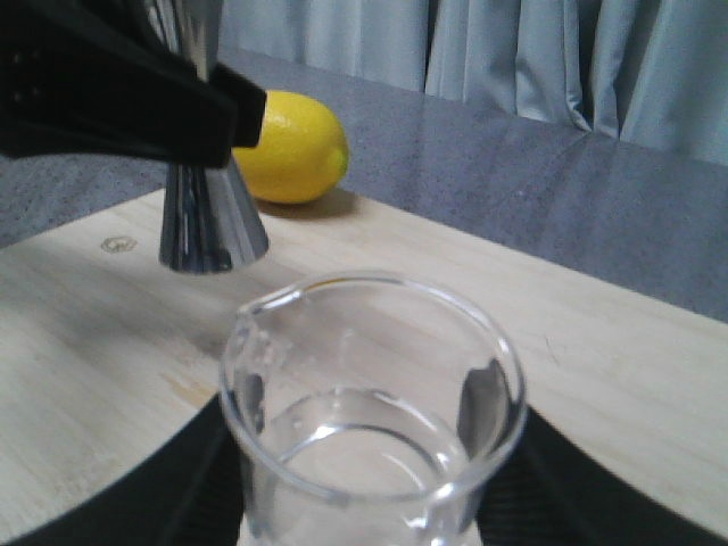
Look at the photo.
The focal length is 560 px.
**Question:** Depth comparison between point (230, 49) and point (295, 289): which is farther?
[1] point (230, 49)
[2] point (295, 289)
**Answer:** 1

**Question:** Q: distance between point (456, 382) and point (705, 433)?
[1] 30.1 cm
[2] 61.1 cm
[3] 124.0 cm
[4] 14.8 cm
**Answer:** 4

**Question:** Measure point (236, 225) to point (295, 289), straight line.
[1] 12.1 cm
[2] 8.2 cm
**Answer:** 1

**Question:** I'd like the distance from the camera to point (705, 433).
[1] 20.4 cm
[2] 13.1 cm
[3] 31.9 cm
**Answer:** 1

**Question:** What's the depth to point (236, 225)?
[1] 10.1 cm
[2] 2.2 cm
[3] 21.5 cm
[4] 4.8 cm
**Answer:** 3

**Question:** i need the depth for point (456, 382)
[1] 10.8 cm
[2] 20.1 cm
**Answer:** 1

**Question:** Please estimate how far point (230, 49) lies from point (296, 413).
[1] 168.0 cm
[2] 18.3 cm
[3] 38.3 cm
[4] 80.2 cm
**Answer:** 4

